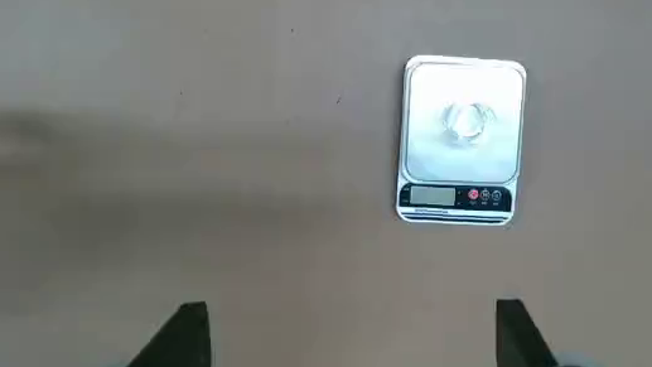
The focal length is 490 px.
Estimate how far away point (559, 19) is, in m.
0.599
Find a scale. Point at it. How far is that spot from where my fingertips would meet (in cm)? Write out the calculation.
Where the fingertips would meet: at (356, 303), depth ≈ 15.6 cm
Scale: at (462, 104), depth ≈ 57.3 cm
Ahead = object depth - fingertip depth = 57.3 - 15.6 = 41.7 cm
Right of the fingertips ≈ 10.1 cm
Down from the fingertips ≈ -8.8 cm
Straight-line distance = sqrt(ahead^2 + right^2 + down^2) = sqrt(41.7^2 + 10.1^2 + (-8.8)^2) = 43.8 cm
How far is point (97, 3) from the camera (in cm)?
57.4
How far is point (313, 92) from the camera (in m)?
0.596
